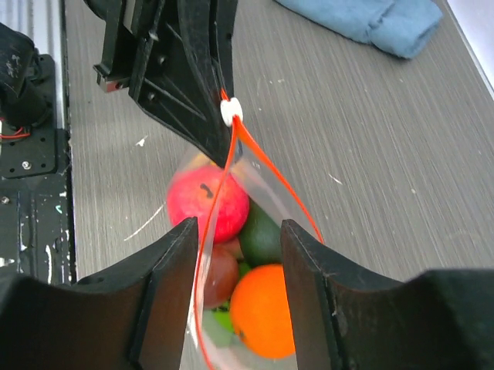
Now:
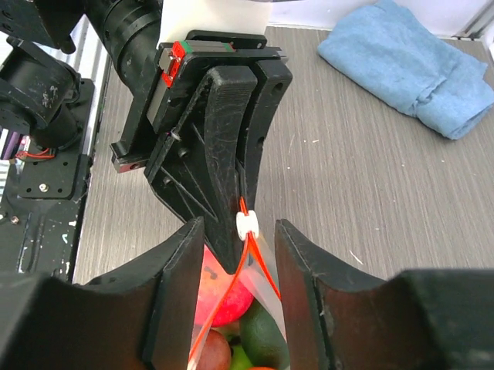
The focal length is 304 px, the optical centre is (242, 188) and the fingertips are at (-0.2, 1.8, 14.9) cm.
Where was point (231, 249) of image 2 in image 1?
[221, 141]
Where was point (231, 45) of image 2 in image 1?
out of view
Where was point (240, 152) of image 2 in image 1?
[212, 47]
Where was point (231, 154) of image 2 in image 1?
[206, 47]
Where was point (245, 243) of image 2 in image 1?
[232, 129]
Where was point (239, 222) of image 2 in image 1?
[223, 108]
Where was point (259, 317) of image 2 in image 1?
[257, 229]
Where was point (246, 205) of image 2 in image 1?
[227, 95]
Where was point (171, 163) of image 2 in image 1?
[153, 75]
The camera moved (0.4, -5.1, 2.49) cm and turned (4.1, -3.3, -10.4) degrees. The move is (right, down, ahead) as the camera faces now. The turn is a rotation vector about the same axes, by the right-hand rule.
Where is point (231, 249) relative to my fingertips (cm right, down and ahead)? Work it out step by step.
Match in image 1: (221, 141)
Lens distortion: small
Without the rotation = (221, 141) rotated by (-4.1, 3.3, 10.4) degrees = (245, 162)
Shift in y = 162 - 249 = -87 px
Pixels from centre = 162 - 188 = -26 px
Depth = (focal length * move down - pixels from centre * move ahead) / shift = (304 * (-5.1) - (-26) * 2.49) / (-87) = (-1550.4 - (-64.74)) / (-87) = -1485.66 / (-87) = 17.1 cm
Right of the camera = (x - centre x) * depth / focal length = (231 - 242) * 17.1 / 304 = -0.6 cm
Down from the camera = (y - centre y) * depth / focal length = (249 - 188) * 17.1 / 304 = 3.4 cm
Offset = (right, down, depth) - fingertips = (-0.6, 3.4, 17.1) - (-0.2, 1.8, 14.9) = (-0.4, 1.6, 2.2) cm
If I closed now, would that point be between the fingertips? no
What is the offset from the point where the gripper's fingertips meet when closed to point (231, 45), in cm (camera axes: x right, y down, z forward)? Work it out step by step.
Match in image 1: out of view, so can't triangulate
Depth ≈ 14.2 cm
Right of the camera = (x - centre x) * depth / focal length = (231 - 242) * 14.2 / 304 = -0.5 cm
Down from the camera = (y - centre y) * depth / focal length = (45 - 188) * 14.2 / 304 = -6.7 cm
Offset = (right, down, depth) - fingertips = (-0.5, -6.7, 14.2) - (-0.2, 1.8, 14.9) = (-0.3, -8.5, -0.7) cm
If I closed now, would that point be between the fingertips? no
